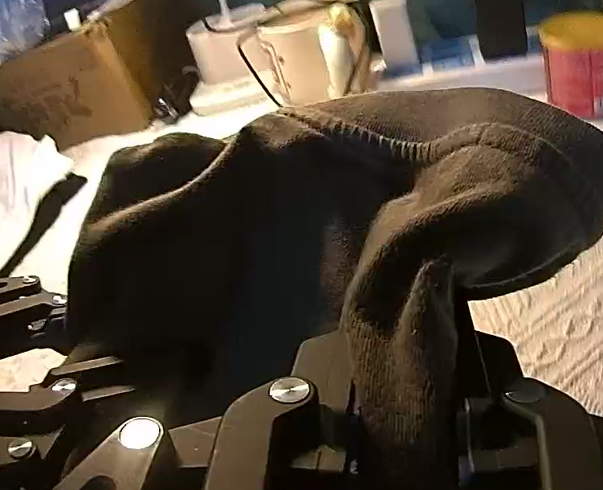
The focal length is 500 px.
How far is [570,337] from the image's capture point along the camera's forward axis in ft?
0.628

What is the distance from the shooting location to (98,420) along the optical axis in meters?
0.142

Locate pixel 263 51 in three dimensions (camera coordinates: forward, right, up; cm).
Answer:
(40.9, -3.7, 16.6)

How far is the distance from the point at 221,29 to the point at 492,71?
0.268 meters

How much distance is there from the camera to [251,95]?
46.1 cm

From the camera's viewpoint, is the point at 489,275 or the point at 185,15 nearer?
the point at 489,275

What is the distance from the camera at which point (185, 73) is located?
20.14 inches

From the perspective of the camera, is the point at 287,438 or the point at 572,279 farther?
the point at 572,279

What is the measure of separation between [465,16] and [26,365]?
0.427 meters

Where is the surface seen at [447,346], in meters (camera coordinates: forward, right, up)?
(0.086, 0.026, -0.019)

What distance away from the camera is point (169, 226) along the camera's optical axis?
0.150m

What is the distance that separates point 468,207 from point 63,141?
55.1 cm

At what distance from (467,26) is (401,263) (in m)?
0.344

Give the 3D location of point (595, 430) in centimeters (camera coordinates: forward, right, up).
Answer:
(6.6, 4.5, -3.2)

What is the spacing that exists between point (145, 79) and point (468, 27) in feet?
1.093

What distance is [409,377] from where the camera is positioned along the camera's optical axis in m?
0.084

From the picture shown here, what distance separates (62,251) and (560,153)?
394 mm

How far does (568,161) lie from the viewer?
0.292 ft

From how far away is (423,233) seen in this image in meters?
0.093

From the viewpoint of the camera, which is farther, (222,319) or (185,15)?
(185,15)

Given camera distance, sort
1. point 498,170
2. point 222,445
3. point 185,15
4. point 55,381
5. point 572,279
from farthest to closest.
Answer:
point 185,15 → point 572,279 → point 55,381 → point 498,170 → point 222,445

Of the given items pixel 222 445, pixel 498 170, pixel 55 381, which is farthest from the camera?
pixel 55 381

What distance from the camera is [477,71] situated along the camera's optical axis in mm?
335
